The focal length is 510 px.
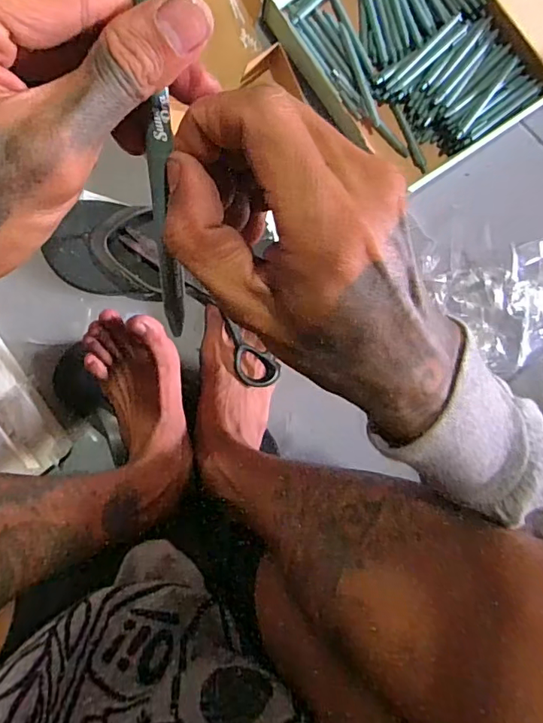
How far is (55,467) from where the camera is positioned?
56.2cm

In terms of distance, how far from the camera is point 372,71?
583 millimetres

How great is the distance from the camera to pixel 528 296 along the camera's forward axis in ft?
2.043

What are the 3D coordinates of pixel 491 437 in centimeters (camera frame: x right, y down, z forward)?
(9.2, 2.8, 22.5)

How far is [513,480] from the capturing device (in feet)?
0.750

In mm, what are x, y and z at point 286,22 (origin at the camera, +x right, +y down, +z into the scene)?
(19, -422, 552)

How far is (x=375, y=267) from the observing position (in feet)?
0.517

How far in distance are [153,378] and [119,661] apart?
23.6cm

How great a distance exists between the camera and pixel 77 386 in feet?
1.971

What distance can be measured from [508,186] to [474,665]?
0.568 m

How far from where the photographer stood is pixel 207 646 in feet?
1.307

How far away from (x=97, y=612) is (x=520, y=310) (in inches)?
21.15

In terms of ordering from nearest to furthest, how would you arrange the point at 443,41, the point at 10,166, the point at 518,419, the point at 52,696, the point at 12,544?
1. the point at 10,166
2. the point at 518,419
3. the point at 52,696
4. the point at 12,544
5. the point at 443,41

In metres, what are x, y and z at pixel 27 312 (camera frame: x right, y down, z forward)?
(-0.290, -0.066, 0.596)

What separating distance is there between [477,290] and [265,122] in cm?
55.6

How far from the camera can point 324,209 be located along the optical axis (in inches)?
5.63

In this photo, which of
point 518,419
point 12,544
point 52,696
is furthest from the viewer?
point 12,544

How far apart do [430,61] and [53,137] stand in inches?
24.20

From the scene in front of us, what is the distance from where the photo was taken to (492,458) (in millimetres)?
227

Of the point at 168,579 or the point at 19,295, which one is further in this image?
the point at 19,295

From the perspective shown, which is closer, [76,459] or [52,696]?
[52,696]

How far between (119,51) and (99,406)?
1.693 ft

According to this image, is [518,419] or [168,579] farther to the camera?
[168,579]
